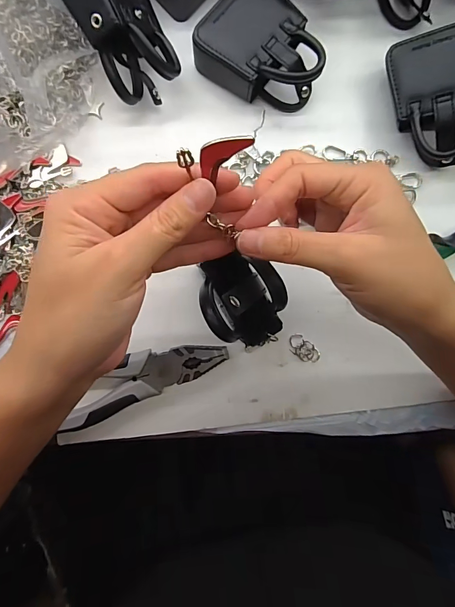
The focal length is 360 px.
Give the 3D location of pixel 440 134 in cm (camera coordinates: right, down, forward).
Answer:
(16.7, -13.3, 27.9)

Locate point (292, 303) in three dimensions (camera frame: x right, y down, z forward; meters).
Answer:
(0.056, 0.000, 0.313)

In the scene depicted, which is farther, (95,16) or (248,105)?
(248,105)

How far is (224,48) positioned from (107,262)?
215 mm

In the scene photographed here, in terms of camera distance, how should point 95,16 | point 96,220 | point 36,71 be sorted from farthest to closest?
1. point 36,71
2. point 95,16
3. point 96,220

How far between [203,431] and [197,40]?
313mm

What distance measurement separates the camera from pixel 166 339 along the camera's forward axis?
306 mm

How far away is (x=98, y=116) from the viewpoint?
0.293m

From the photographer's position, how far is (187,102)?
0.300 m

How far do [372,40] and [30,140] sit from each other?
0.303 meters

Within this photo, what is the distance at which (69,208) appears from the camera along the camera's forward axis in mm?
156

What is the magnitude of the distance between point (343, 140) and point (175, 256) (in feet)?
0.662

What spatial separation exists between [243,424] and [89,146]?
0.876 ft

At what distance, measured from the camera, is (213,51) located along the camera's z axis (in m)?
0.266

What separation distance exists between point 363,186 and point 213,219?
0.078m

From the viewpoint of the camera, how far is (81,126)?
0.291 meters

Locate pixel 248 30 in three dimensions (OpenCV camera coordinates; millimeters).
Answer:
(16, -208, 264)

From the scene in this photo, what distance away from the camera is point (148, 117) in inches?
11.83

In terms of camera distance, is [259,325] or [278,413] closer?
[259,325]

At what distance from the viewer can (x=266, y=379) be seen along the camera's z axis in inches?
12.30

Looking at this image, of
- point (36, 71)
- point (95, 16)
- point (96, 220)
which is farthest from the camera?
point (36, 71)

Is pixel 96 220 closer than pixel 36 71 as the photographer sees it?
Yes

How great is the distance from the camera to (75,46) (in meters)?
0.278
